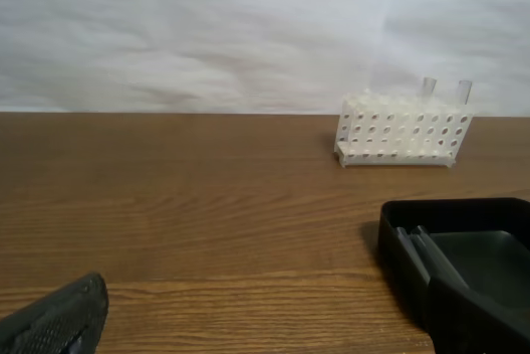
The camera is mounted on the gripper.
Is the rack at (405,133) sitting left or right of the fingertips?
Right
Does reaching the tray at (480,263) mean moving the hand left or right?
Right
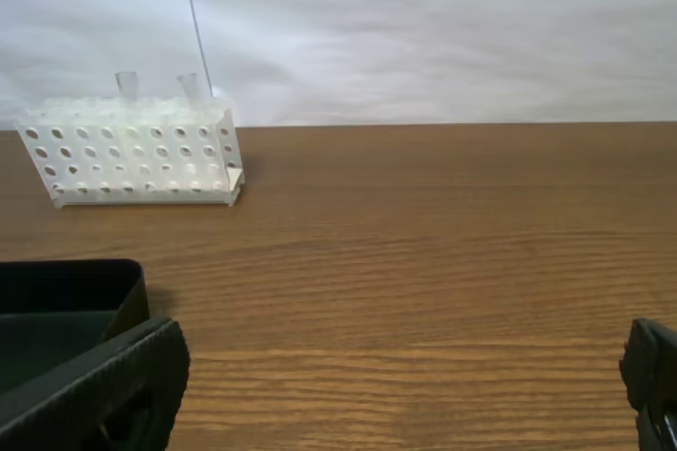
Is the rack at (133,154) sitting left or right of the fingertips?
Left
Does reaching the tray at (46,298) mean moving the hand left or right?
Left
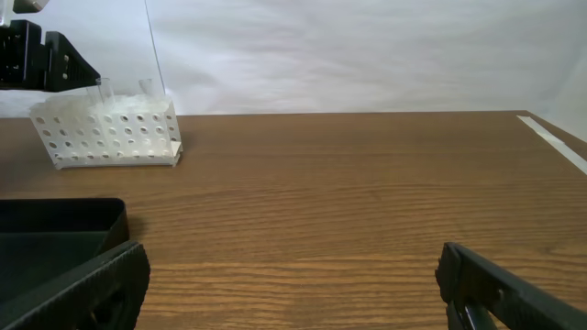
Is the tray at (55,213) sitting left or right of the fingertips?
Left
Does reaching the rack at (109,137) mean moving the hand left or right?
Left
